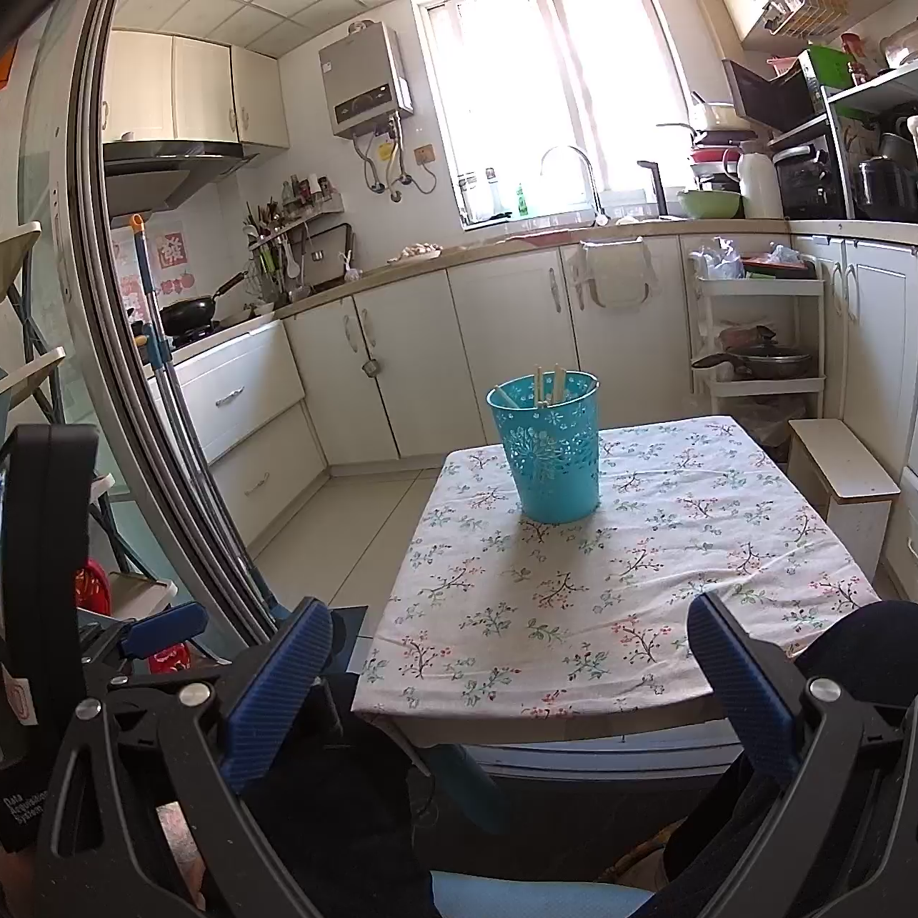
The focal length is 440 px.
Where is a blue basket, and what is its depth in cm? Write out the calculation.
Position in the image: (551, 443)
Edges: (506, 453), (598, 445)
Size in pixels = √((598 - 506)² + (453 - 445)²) = 92 px
Real size ≈ 10.8 cm
Depth = focal length · real size / size in pixels = 440 · 10.8 / 92 = 51.7 cm
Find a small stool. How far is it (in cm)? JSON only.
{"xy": [845, 485], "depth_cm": 70.7}
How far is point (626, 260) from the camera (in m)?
1.077
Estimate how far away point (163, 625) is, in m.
0.160
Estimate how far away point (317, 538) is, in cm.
144.4
